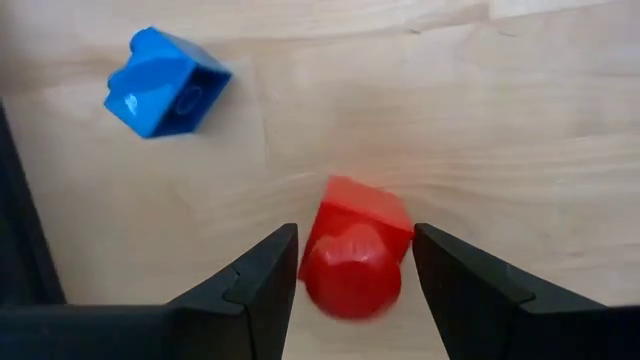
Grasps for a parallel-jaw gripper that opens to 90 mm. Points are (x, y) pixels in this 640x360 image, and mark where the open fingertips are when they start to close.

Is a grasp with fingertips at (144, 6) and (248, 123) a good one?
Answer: Yes

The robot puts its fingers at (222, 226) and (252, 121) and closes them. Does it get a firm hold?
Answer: No

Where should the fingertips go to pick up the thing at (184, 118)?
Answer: [[177, 146], [205, 29]]

